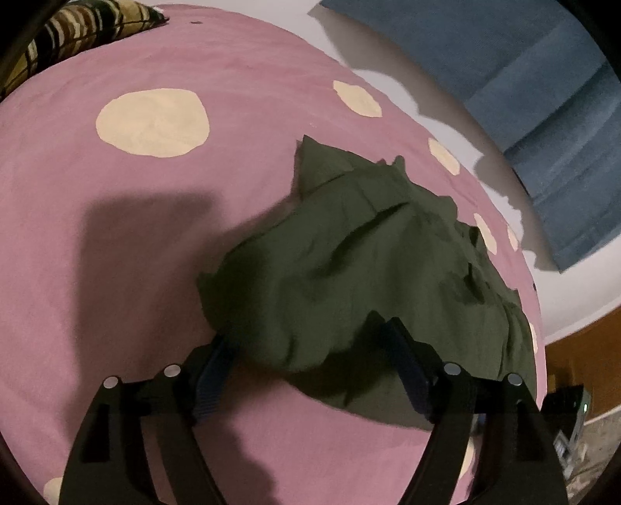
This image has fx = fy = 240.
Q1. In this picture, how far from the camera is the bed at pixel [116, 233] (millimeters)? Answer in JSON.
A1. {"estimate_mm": 89}

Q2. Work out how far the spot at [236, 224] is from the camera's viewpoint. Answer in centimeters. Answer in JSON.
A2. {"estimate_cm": 13.0}

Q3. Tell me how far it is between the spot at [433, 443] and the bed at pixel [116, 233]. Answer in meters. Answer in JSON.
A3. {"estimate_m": 0.150}

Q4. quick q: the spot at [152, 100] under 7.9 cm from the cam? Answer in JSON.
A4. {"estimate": false}

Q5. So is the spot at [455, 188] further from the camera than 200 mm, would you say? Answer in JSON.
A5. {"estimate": true}

